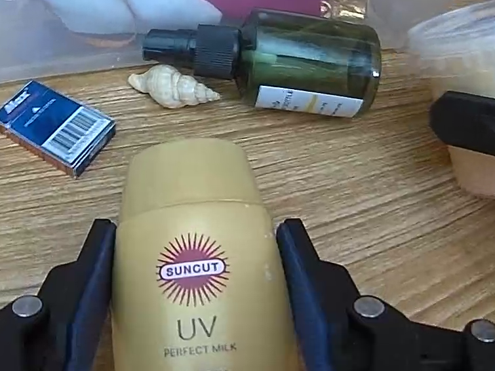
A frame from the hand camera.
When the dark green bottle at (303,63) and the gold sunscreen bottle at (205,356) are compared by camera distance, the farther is the dark green bottle.
